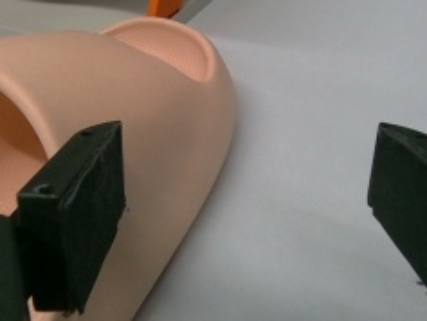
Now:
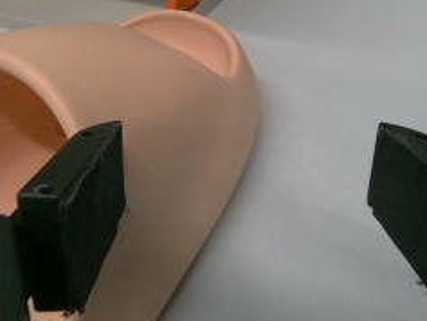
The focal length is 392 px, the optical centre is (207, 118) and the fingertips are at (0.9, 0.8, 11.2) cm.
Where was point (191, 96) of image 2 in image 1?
[165, 101]
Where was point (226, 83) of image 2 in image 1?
[202, 88]
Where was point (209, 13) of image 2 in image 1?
[190, 20]
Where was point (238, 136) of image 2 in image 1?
[213, 138]
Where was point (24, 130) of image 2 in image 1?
[3, 137]
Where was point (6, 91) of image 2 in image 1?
out of view
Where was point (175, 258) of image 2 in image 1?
[151, 258]
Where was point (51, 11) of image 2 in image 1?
[34, 20]
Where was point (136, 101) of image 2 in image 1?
[113, 107]
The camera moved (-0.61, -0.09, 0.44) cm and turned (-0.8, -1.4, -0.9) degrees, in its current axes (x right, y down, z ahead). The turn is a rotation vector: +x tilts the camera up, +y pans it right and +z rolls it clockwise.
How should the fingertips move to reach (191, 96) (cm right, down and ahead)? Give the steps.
Same point in image 1: (165, 101)
Lens distortion: small
With the camera's turn undone = (165, 101) rotated by (0.8, 1.4, 0.9) degrees = (175, 95)
Shift in x = 175 − 191 = -16 px
Pixels from centre = 175 − 207 = -32 px
Depth = (focal length × move right − pixels from centre × move ahead) / shift = (392 × (-0.61) − (-32) × 0.44) / (-16) = (-239.12 − (-14.08)) / (-16) = -225.04 / (-16) = 14.1 cm
Right of the camera = (x − centre x) × depth / focal length = (191 − 207) × 14.1 / 392 = -0.6 cm
Down from the camera = (y − centre y) × depth / focal length = (96 − 118) × 14.1 / 392 = -0.8 cm
From the fingertips = (right, down, depth) − fingertips = (-0.6, -0.8, 14.1) − (0.9, 0.8, 11.2) = (-1.5, -1.6, 2.9) cm
Between the fingers? no
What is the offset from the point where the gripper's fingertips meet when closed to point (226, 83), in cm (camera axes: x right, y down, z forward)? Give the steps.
Same point in image 1: (202, 88)
Lens distortion: small
With the camera's turn undone = (202, 88) rotated by (0.8, 1.4, 0.9) degrees = (212, 82)
Shift in x = 212 − 226 = -14 px
Pixels from centre = 212 − 207 = 5 px
Depth = (focal length × move right − pixels from centre × move ahead) / shift = (392 × (-0.61) − 5 × 0.44) / (-14) = (-239.12 − 2.2) / (-14) = -241.32 / (-14) = 17.2 cm
Right of the camera = (x − centre x) × depth / focal length = (226 − 207) × 17.2 / 392 = 0.8 cm
Down from the camera = (y − centre y) × depth / focal length = (83 − 118) × 17.2 / 392 = -1.5 cm
From the fingertips = (right, down, depth) − fingertips = (0.8, -1.5, 17.2) − (0.9, 0.8, 11.2) = (-0.1, -2.3, 6.0) cm
Between the fingers? no
